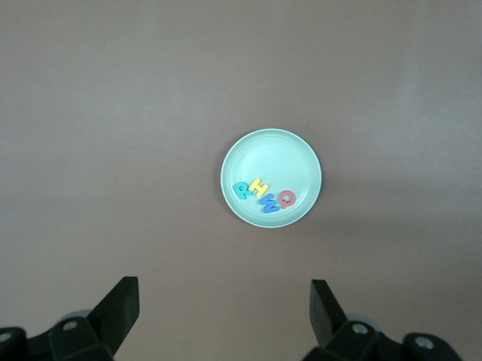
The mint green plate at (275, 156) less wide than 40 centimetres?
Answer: Yes
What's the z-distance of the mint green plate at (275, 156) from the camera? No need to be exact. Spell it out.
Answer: Sixty centimetres
